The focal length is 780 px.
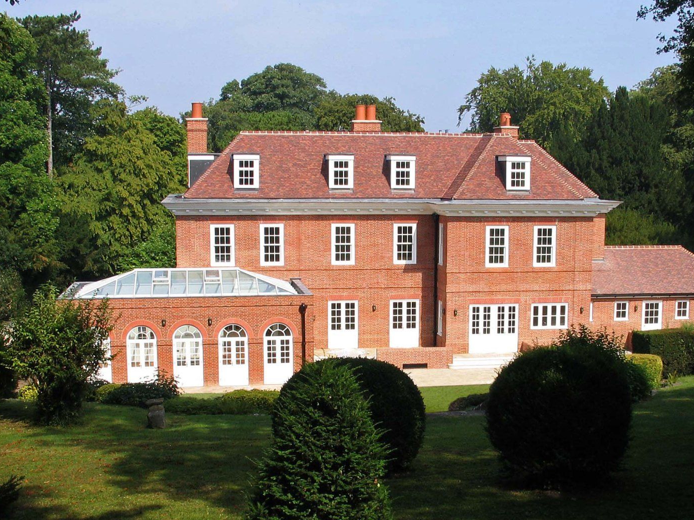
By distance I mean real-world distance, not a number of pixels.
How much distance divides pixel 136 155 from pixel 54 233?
20.9ft

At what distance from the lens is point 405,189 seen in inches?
1295

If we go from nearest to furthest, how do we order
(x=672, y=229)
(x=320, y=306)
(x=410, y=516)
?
(x=410, y=516) < (x=320, y=306) < (x=672, y=229)

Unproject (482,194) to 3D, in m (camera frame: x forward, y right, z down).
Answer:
(31.32, 5.50, -2.65)

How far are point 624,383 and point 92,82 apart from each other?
4913 centimetres

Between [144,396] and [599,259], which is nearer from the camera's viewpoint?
[144,396]

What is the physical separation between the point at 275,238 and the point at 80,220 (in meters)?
17.8

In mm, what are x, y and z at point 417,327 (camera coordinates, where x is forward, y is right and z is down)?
(33060, 3017, 2893)

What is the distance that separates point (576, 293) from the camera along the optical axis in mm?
32040

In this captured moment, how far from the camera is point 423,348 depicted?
30.5 m

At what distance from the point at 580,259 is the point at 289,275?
12.0m

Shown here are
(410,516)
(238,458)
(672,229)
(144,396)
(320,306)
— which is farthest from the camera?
(672,229)

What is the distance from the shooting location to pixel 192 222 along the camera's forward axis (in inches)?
1241

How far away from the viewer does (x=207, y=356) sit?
27.3 meters

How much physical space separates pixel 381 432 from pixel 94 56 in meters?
52.0

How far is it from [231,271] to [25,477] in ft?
57.7

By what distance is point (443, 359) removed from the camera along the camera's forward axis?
30.6 metres

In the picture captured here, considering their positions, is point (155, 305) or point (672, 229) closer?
point (155, 305)

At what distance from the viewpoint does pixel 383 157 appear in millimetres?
33807

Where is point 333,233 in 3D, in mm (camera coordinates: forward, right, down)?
(32269, -552, -1111)

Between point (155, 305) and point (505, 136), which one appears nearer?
point (155, 305)

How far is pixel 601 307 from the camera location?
106ft

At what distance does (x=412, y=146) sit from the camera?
113 ft
